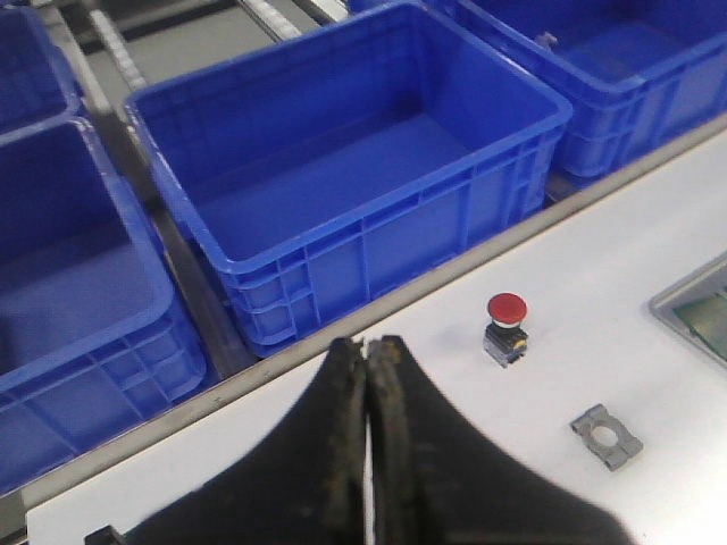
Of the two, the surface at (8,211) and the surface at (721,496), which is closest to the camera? The surface at (721,496)
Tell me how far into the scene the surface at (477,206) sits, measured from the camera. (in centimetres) 63.7 cm
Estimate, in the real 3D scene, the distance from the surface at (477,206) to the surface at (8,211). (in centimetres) 55.0 cm
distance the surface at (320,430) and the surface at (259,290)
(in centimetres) 45.8 cm
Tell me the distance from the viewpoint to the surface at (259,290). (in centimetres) 53.1 cm
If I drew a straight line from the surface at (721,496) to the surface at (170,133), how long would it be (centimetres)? 69.1 cm
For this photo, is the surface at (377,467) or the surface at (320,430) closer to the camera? The surface at (320,430)
